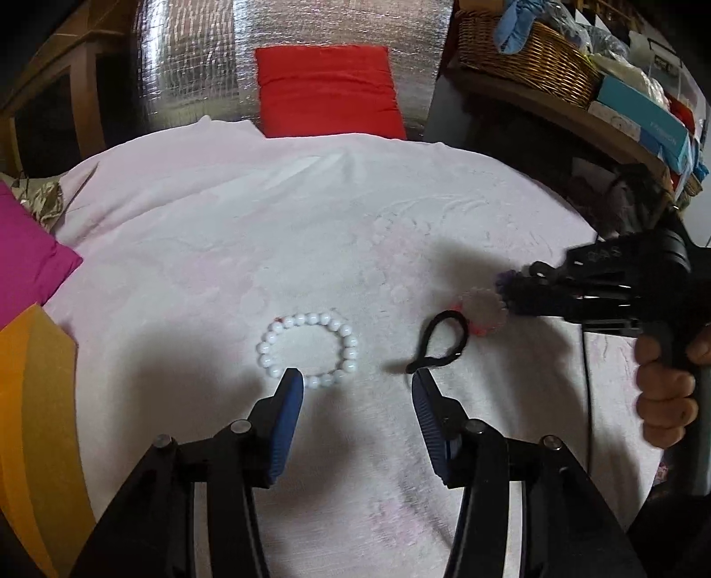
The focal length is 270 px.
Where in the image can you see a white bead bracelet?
(308, 349)

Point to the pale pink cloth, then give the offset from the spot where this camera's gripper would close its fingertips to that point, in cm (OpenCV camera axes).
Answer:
[311, 222], offset (-4.5, -12.2, 14.4)

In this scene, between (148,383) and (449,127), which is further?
(449,127)

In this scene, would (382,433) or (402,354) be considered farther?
(402,354)

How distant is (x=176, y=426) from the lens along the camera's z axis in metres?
0.133

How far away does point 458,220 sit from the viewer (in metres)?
0.307

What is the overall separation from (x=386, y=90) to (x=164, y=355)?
827 mm

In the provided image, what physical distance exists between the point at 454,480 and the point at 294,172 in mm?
408

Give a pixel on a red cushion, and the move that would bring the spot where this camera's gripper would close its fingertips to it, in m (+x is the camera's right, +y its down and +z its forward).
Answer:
(326, 91), offset (-0.074, -0.590, 0.418)

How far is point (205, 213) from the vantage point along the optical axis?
11.38 inches

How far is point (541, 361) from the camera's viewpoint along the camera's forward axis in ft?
0.611

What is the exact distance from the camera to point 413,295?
22.0 cm

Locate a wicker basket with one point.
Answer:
(524, 54)

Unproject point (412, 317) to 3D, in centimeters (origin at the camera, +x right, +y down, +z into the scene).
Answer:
(4.4, 0.9, 20.6)

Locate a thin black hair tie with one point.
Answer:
[440,340]

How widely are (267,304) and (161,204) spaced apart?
0.943 ft

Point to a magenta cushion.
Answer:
[27,262]

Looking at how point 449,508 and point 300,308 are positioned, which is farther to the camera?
point 300,308

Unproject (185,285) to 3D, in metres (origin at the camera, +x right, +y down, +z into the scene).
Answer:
(-0.148, -0.017, 0.206)

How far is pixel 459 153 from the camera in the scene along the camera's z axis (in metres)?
0.552

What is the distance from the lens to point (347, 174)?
1.201ft

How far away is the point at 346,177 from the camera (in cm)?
36.1

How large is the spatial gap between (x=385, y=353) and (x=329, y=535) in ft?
0.409
